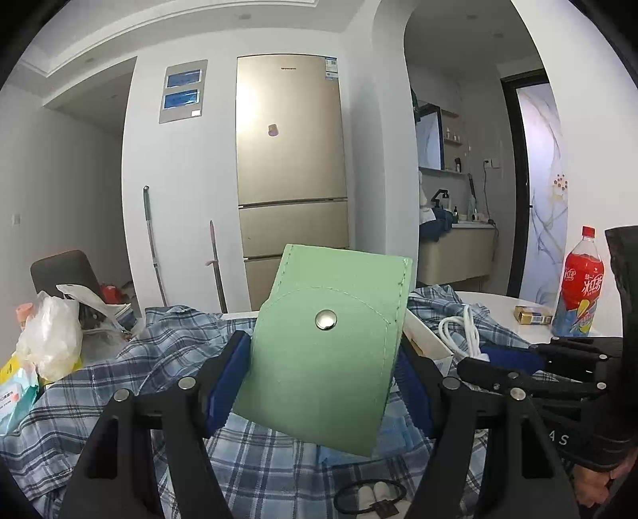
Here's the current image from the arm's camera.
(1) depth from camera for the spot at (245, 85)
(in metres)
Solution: 0.903
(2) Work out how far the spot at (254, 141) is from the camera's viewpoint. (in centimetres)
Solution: 99.7
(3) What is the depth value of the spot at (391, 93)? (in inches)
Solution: 45.2
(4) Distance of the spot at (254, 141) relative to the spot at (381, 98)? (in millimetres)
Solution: 791
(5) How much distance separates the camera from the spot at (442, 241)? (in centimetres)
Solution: 142.0
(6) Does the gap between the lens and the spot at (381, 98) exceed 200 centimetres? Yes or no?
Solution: No.
